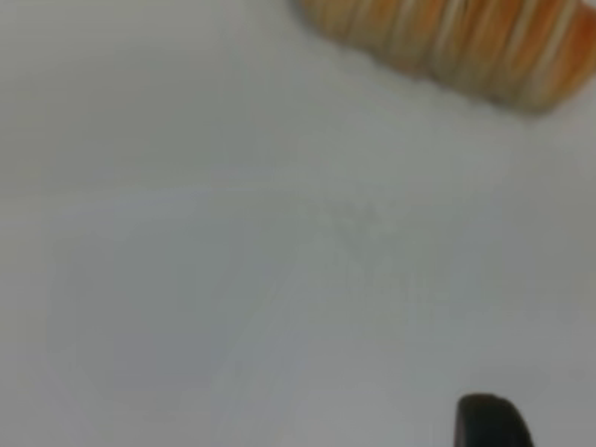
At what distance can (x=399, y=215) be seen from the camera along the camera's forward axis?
0.382m

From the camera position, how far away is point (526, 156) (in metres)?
0.396

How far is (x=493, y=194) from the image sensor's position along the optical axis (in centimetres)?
38.9

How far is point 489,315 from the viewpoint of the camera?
0.372 meters

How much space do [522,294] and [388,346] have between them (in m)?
0.060

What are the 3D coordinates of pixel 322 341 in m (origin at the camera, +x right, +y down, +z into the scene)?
(0.009, 0.046, 0.362)

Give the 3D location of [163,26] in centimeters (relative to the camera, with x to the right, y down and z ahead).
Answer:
(-5.7, -8.4, 39.9)

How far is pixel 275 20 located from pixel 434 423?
31.4cm

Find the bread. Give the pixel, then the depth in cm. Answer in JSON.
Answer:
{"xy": [451, 2], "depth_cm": 36.7}

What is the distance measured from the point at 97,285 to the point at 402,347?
0.397 ft

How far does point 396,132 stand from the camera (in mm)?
394

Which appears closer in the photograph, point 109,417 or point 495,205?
point 109,417

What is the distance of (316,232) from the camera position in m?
0.376

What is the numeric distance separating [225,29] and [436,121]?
3.88 inches

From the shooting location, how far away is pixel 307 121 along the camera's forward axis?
39.2 centimetres

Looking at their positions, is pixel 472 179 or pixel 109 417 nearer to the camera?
pixel 109 417

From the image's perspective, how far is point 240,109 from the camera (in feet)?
1.282
